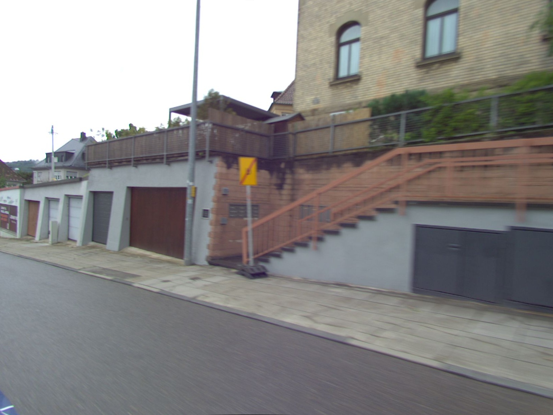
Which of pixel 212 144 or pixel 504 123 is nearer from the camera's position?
pixel 504 123

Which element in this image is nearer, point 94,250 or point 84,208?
point 94,250

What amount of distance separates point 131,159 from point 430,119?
32.2ft

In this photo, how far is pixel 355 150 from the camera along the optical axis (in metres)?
9.89

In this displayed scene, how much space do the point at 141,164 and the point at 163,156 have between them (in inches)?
67.0

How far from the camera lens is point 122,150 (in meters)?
12.8

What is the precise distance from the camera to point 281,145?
11.2 m

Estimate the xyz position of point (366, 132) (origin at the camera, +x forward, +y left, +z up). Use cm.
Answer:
(971, -245, 201)

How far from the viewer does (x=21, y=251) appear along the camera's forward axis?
46.7 feet

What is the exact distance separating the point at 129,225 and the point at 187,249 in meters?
3.61

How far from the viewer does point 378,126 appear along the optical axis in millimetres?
9739

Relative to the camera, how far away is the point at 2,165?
60.4m

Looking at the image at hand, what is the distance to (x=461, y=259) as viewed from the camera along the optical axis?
560 cm

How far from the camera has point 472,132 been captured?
26.8 feet

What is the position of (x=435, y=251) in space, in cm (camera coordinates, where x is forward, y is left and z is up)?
(583, -258, -70)

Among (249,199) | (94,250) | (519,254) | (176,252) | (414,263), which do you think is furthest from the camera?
(94,250)

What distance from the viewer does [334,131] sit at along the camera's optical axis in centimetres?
1025

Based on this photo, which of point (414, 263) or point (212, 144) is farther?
point (212, 144)

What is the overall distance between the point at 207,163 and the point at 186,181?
996 mm

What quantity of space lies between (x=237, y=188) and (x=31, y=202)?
1826 centimetres

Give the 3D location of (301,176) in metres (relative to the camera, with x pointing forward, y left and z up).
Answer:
(10.67, -0.76, 0.94)

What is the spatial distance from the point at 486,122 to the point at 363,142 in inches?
110

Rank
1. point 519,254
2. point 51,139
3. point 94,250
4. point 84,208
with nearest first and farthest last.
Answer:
point 519,254 → point 94,250 → point 84,208 → point 51,139
